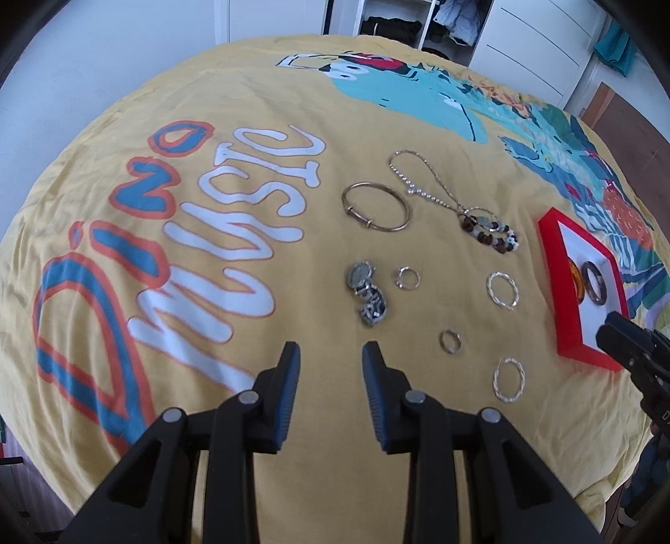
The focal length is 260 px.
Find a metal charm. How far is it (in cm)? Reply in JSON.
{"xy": [359, 276], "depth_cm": 19.5}
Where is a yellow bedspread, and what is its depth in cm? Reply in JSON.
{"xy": [187, 239], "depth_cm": 18.1}
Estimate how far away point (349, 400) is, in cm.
15.0
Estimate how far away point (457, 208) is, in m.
0.254
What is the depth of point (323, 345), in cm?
16.4
